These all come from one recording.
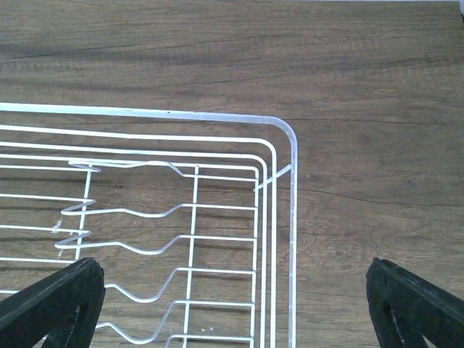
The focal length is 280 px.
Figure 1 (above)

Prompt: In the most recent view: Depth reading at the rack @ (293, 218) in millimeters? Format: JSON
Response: {"estimate_mm": 192}

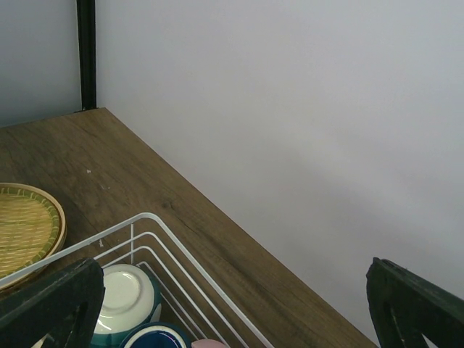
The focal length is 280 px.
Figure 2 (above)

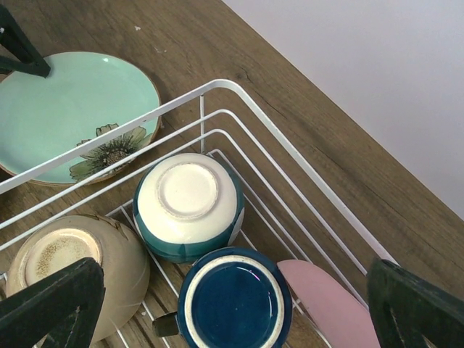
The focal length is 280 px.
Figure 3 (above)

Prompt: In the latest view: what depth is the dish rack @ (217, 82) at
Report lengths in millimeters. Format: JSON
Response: {"estimate_mm": 270}

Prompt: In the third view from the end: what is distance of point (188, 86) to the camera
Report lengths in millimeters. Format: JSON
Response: {"estimate_mm": 336}

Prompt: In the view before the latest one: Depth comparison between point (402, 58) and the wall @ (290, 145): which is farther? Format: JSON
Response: {"estimate": "wall @ (290, 145)"}

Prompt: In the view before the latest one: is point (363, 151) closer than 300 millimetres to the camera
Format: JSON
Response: {"estimate": false}

